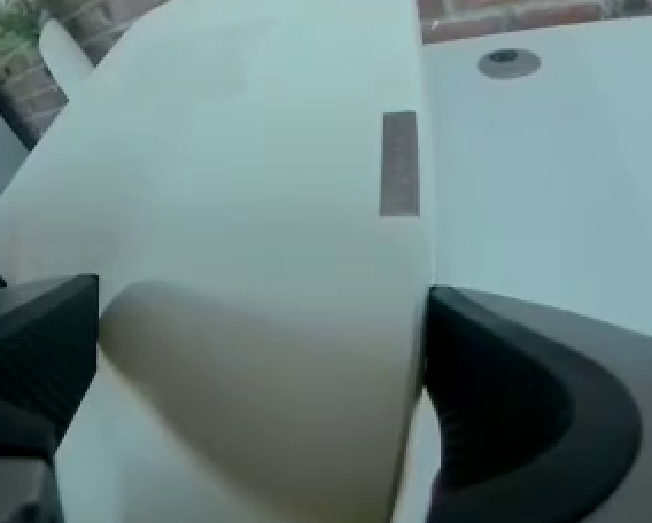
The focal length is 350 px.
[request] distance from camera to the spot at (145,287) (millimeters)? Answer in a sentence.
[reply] In this image, the depth of the spot at (145,287) is roughly 98 millimeters.
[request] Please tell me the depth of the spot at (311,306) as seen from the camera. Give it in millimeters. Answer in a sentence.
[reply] The spot at (311,306) appears at a camera distance of 84 millimeters.
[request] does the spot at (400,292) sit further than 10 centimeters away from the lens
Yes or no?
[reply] no
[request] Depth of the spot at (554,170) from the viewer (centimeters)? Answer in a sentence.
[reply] From where the picture was taken, the spot at (554,170) is about 21.9 centimeters away.
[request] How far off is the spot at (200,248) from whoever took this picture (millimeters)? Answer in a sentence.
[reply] Measured from the camera, the spot at (200,248) is 96 millimeters away.
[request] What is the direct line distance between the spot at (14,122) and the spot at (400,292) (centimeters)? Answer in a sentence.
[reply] From the spot at (14,122) to the spot at (400,292) it is 122.2 centimeters.
